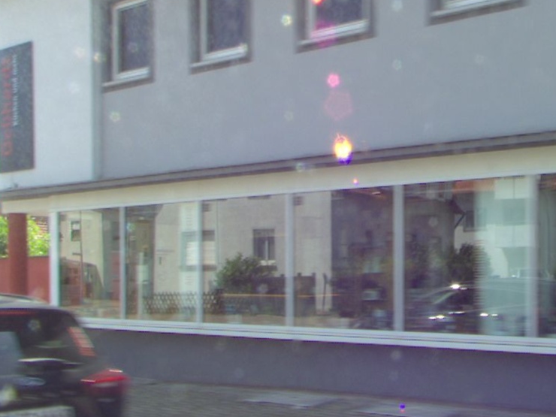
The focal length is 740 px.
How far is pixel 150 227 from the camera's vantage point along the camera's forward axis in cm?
1530

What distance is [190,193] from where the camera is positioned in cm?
1076

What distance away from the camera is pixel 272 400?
28.5ft

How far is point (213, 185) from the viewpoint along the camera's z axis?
1049 centimetres

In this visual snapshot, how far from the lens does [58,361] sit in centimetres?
417

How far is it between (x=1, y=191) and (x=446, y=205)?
300 inches

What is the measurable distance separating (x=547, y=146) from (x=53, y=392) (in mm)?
5285

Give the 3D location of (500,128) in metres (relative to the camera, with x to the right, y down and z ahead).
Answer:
(2.43, -0.85, 7.93)

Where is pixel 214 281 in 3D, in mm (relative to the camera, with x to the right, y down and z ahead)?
(-906, 1023, 10910)

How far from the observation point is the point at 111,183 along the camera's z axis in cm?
1133

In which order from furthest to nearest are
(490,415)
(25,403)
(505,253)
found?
(505,253) → (490,415) → (25,403)

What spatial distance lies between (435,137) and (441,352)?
237 cm

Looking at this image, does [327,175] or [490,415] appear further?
[327,175]

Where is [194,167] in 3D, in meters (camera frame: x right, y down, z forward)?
(-1.17, -0.56, 10.96)

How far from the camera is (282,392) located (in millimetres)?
9275

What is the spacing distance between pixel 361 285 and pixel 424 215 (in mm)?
1421

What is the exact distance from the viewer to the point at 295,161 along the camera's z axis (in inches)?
359

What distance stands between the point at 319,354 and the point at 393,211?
7.28ft

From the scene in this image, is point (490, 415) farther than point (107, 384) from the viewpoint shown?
Yes

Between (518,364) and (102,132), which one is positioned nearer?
(518,364)

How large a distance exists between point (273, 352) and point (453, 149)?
12.2 feet

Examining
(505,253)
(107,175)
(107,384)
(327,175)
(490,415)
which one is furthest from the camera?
(107,175)

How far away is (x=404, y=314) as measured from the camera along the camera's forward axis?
27.4 feet
